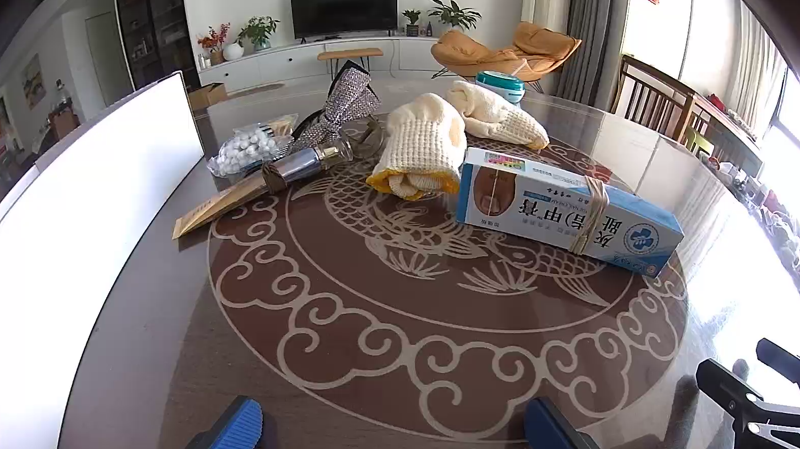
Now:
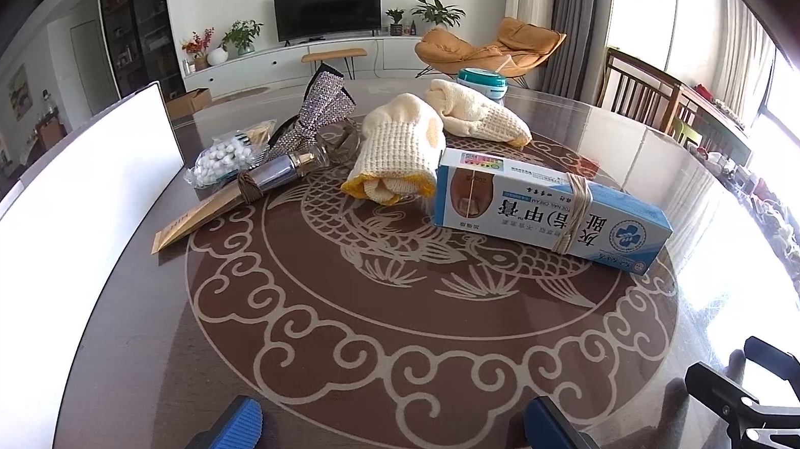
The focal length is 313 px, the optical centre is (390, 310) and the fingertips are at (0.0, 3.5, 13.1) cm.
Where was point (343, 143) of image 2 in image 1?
[366, 139]
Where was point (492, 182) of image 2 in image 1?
[514, 182]
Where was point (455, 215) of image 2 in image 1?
[477, 212]
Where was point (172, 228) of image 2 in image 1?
[193, 214]
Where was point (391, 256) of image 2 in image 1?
[415, 249]
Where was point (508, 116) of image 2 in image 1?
[527, 120]
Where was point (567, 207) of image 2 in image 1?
[585, 209]
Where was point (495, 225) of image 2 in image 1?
[515, 223]
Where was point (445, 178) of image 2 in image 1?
[469, 176]
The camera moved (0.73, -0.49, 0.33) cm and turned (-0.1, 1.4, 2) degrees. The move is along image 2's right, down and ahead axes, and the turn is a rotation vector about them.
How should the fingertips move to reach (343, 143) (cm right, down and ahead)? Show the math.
In image 1: (366, 139)
Lens distortion: too large to triangulate
Depth ≈ 21.1 cm
Right of the camera ≈ -3.6 cm
Down from the camera ≈ -12.7 cm
From the fingertips = (right, down, depth) - fingertips = (-3.6, -12.7, 21.1) - (0.0, 3.5, 13.1) = (-3.6, -16.2, 8.0) cm
Is that point where the fingertips would close? no
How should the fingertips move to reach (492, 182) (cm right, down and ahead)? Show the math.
In image 1: (514, 182)
Lens distortion: too large to triangulate
Depth ≈ 14.1 cm
Right of the camera ≈ 5.1 cm
Down from the camera ≈ -6.4 cm
From the fingertips = (right, down, depth) - fingertips = (5.1, -6.4, 14.1) - (0.0, 3.5, 13.1) = (5.1, -9.9, 1.0) cm
Is that point where the fingertips would close? no
